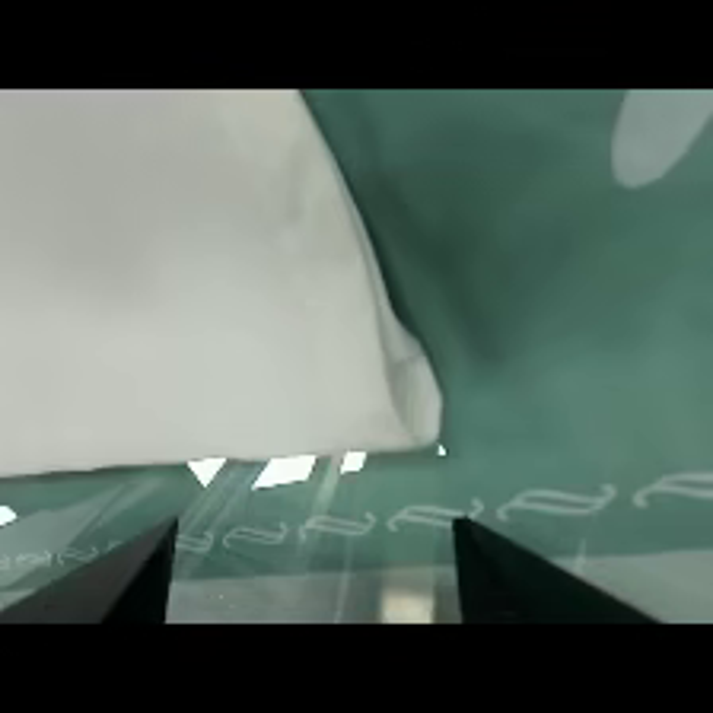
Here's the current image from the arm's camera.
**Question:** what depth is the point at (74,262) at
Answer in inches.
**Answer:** 8.6 inches

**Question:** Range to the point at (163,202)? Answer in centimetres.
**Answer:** 19.3 centimetres

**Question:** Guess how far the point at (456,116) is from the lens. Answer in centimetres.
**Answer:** 15.1 centimetres

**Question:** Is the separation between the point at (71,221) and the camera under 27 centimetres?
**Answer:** yes

